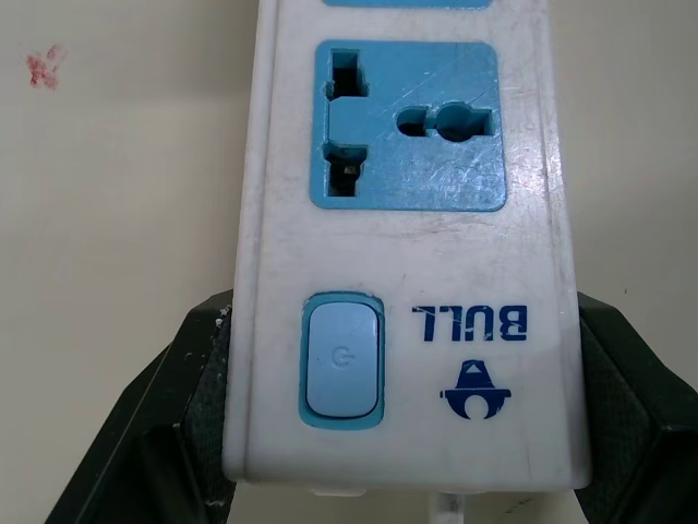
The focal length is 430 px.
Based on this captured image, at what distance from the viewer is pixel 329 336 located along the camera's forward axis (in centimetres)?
7.0

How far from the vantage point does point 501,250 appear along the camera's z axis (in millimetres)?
73

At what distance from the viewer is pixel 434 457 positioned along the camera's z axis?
0.221 feet

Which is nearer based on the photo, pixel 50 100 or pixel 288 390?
pixel 288 390

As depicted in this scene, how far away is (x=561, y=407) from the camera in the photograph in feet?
0.224

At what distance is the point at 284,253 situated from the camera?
7.4cm

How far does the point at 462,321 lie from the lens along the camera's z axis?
0.232 ft

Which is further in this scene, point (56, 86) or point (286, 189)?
point (56, 86)

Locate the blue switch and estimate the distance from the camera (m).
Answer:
(340, 361), 0.070 m

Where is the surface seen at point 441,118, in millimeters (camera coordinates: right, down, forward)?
(17, -28, 81)

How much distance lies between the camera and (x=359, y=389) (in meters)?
0.069

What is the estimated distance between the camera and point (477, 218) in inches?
2.92

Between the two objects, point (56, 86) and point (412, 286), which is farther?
point (56, 86)

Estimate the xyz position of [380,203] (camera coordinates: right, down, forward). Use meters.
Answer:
(0.005, -0.010, 0.075)

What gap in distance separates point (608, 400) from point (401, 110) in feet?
0.195

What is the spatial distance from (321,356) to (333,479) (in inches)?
0.76

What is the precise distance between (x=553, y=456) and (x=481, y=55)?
0.072 meters

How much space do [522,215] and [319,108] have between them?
0.136 feet
